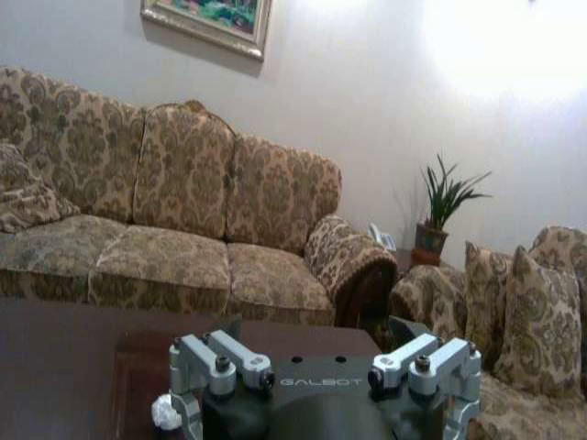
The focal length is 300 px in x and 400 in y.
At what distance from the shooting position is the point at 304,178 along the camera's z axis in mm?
2028

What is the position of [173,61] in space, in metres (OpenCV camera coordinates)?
(-0.829, -0.826, 2.010)

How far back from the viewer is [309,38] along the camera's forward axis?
2.214m

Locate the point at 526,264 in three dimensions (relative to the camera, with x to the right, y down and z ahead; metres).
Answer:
(0.940, 0.123, 1.212)

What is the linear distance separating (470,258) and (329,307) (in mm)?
659

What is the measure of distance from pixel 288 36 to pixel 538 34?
2.287m

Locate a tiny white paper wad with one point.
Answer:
(166, 412)

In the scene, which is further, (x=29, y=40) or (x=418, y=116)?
(x=418, y=116)

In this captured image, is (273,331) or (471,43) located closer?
(273,331)

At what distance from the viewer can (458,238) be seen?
2.820 m

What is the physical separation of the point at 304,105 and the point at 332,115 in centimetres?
23.1

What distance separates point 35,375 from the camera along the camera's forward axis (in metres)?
0.630

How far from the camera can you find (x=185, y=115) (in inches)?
72.78

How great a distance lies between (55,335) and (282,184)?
140.0 centimetres

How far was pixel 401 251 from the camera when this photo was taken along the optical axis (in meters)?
2.616

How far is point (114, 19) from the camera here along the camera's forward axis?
188.1 cm

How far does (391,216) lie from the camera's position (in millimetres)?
2651

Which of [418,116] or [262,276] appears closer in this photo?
[262,276]
